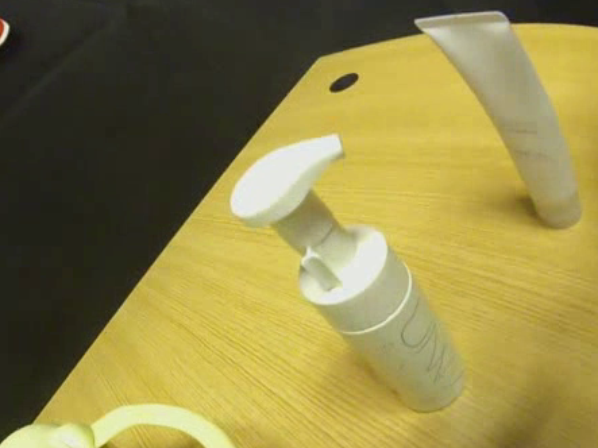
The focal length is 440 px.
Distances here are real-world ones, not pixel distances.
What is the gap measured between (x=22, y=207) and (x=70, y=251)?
9.8cm

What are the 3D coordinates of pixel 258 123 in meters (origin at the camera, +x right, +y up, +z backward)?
(-0.056, 0.194, -0.727)

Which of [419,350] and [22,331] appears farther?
[22,331]

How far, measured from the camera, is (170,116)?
61.7 centimetres

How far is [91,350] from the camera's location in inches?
21.49

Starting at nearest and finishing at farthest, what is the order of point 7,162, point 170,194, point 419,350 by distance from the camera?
point 419,350
point 7,162
point 170,194

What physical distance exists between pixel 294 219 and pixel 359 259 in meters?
0.042

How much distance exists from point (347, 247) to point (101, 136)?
0.470 meters

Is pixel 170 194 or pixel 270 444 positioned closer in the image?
pixel 270 444

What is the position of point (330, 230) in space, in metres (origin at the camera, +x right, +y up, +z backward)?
(0.014, -0.003, -0.193)

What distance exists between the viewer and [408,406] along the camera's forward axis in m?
0.278

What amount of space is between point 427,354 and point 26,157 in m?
0.516

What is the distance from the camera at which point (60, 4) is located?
0.502 m

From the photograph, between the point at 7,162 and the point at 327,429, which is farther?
the point at 7,162

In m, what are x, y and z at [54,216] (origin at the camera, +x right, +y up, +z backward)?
(-0.313, 0.022, -0.502)

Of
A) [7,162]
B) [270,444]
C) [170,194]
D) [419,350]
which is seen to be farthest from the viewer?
[170,194]

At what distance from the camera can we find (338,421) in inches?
11.80

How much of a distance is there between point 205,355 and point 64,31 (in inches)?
21.15

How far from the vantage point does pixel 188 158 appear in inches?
25.17

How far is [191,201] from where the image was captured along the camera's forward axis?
2.167ft

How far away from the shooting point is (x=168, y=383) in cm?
43.2

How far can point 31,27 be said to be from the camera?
47.3cm
